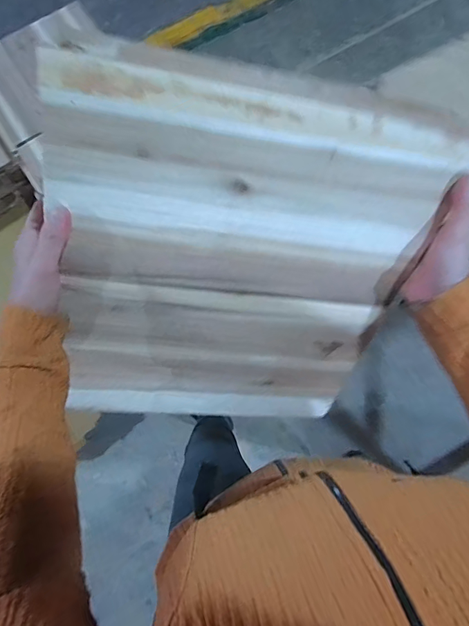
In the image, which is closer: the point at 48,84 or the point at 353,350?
the point at 48,84

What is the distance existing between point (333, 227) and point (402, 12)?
1.645 meters

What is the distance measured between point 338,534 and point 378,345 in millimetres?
1131

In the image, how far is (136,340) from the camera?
44.1 centimetres

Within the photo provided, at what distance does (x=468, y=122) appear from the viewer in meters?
0.584

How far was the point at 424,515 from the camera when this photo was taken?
269 mm

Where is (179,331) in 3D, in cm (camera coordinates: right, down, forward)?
(-5.9, 1.7, 44.2)

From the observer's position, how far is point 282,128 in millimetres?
296

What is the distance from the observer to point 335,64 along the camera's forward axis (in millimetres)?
1490

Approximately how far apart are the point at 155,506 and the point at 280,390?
901 mm

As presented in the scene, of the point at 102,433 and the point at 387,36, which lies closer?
the point at 102,433

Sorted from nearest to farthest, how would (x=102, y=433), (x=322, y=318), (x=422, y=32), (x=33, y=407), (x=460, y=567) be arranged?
(x=460, y=567), (x=33, y=407), (x=322, y=318), (x=102, y=433), (x=422, y=32)

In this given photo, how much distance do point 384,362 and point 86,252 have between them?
1141mm

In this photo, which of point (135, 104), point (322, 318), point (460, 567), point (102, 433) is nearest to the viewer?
point (460, 567)

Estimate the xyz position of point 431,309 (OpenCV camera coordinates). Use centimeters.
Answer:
(18.4, -0.6, 38.4)

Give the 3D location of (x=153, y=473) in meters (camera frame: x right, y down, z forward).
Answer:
(-0.241, 0.461, 1.265)

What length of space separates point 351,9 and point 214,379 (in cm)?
172.8

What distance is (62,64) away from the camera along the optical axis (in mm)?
247

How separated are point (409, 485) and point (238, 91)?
11.98 inches

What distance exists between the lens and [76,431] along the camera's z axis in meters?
1.162

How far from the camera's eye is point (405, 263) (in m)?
0.407

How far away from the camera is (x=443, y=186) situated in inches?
13.58

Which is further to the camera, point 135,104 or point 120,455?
point 120,455
